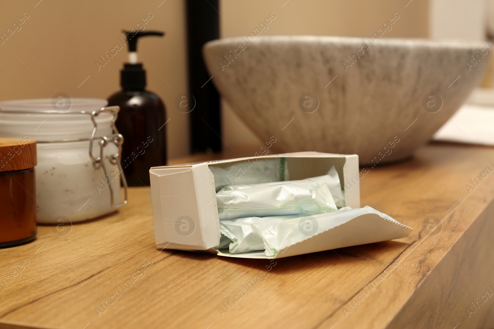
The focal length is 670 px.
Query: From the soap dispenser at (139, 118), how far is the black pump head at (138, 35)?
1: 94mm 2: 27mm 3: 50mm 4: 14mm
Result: 1
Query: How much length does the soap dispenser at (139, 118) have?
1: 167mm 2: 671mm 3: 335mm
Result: 1
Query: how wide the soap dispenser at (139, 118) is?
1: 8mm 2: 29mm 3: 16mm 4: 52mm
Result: 4
